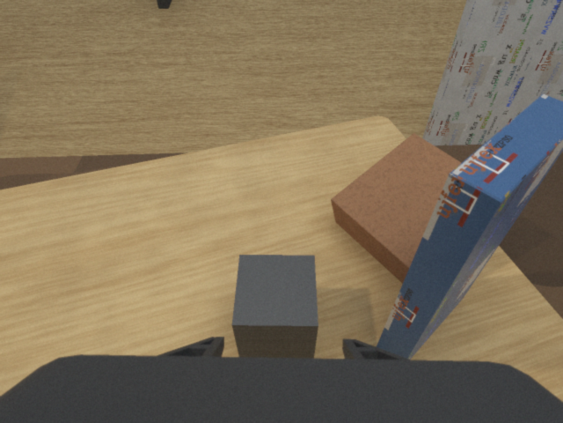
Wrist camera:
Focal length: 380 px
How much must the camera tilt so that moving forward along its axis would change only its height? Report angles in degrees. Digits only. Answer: 42
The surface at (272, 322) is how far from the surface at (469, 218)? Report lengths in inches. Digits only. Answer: 5.8
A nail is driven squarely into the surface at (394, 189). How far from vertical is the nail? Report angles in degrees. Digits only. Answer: 16
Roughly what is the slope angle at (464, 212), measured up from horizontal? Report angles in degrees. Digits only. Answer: 90
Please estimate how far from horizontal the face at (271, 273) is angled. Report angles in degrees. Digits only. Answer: 0
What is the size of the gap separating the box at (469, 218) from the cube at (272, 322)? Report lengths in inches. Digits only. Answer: 1.9
